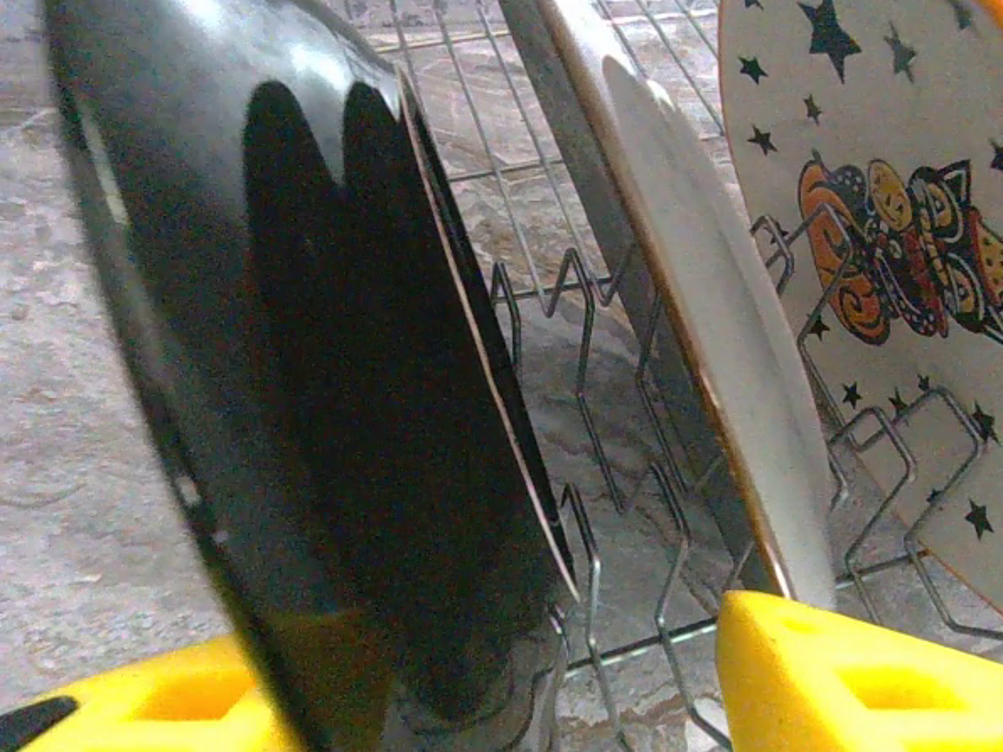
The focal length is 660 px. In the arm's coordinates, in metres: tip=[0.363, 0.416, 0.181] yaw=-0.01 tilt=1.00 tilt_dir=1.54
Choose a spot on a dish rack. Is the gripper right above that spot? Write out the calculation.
Dish rack: pixel (429, 19)
Going straight down, the gripper lands at: (539, 719)
Gap right in the image: about -0.066 m
Gap up in the image: about 0.405 m
Image right, in the arm's axes = (cos(yaw), sin(yaw)) = (cos(-0.01), sin(-0.01)) = (1.000, -0.010)
Image up, in the arm's axes = (-sin(yaw), cos(yaw)) = (0.010, 1.000)
Move = gap right * image right + gap up * image up = -0.066 * (1.000, -0.010) + 0.405 * (0.010, 1.000) = (-0.062, 0.406) m
Goal = tip + move = (0.363, 0.416) + (-0.062, 0.406) = (0.301, 0.822) m
Distance to move = sqrt((-0.062)^2 + 0.406^2) = 0.411 m
Lined up (within 0.02 m)? 0.411 >= 0.02, so no
